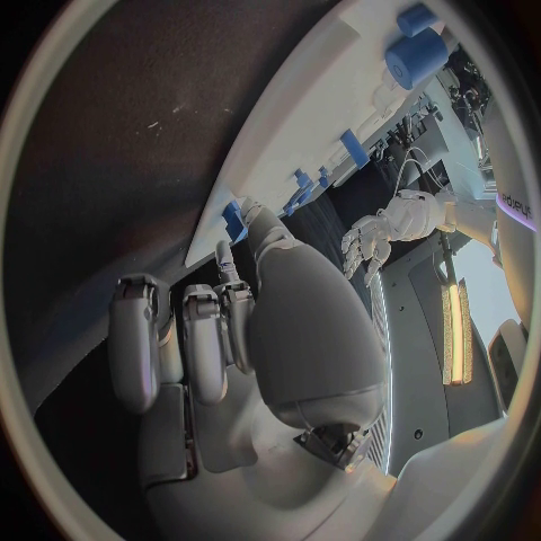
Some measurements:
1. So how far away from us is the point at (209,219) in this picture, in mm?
Maybe 125 mm.
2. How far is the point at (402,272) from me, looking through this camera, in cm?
The depth is 200.2 cm.
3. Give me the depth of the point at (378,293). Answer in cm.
Approximately 229.2 cm.
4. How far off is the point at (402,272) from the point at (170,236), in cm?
Just about 308.7 cm.
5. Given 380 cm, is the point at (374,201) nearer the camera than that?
Yes.
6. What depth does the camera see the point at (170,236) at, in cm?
Roughly 10.7 cm from the viewpoint.
